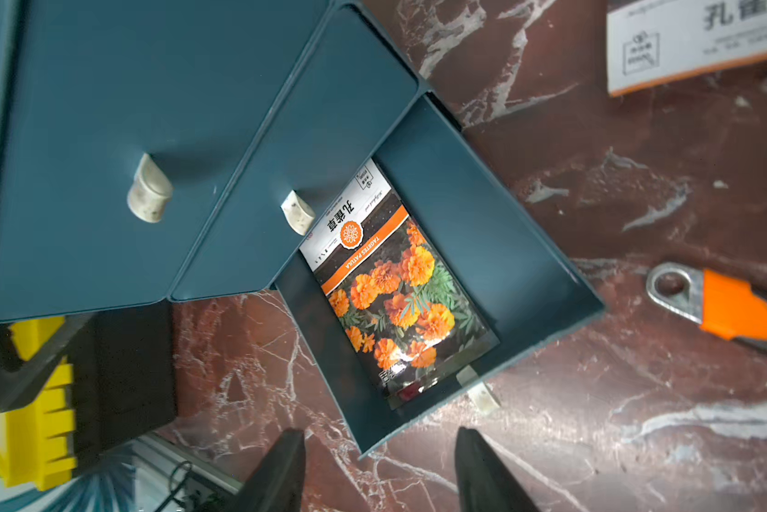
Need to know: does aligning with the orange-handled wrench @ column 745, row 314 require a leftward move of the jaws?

No.

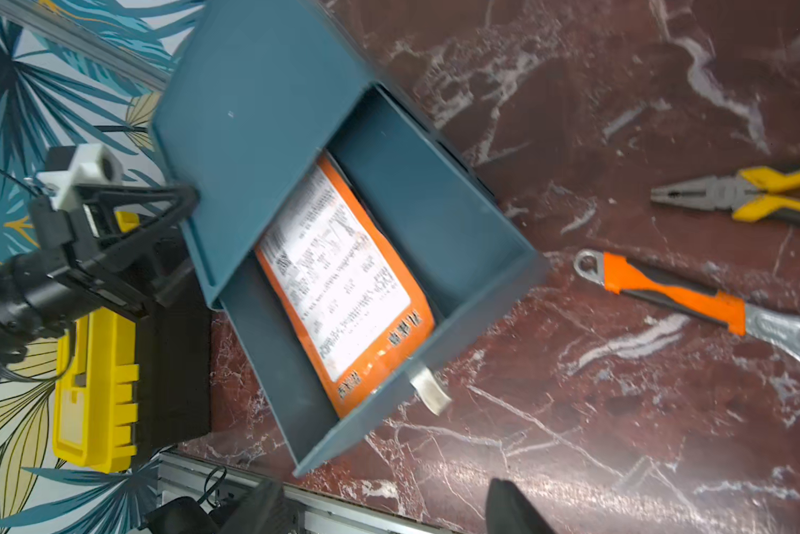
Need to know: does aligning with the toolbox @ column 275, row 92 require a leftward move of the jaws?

Yes.

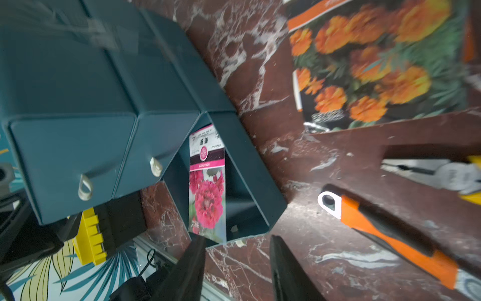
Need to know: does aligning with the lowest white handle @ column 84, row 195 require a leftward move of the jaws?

Yes.

